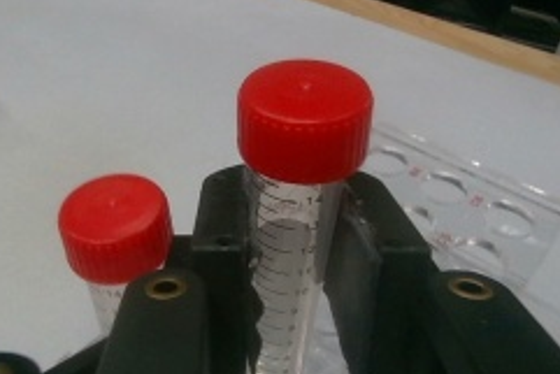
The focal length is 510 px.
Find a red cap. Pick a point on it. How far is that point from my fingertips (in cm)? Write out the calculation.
Where the fingertips would meet: at (278, 212), depth ≈ 11.2 cm
Red cap: at (115, 214), depth ≈ 9.3 cm
Forward = object depth - fingertip depth = 9.3 - 11.2 = -1.9 cm
Right of the fingertips ≈ -3.2 cm
Down from the fingertips ≈ -0.1 cm
Total distance = √(forward² + right² + down²) = √((-1.9)² + (-3.2)² + (-0.1)²) = 3.7 cm
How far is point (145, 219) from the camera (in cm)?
9.3
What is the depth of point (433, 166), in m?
0.195
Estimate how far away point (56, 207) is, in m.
0.278
